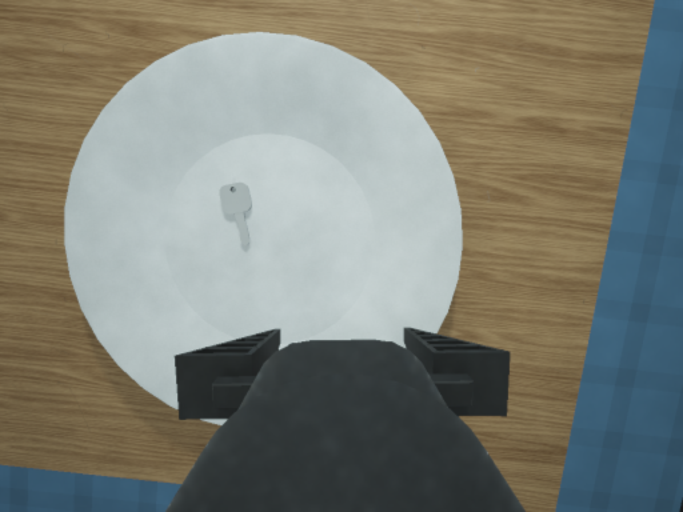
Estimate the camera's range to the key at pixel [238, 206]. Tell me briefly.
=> It's about 0.205 metres away.
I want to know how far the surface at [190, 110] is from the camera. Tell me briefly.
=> It's 0.195 metres away.
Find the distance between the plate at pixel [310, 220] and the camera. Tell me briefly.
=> Depth: 0.209 metres.
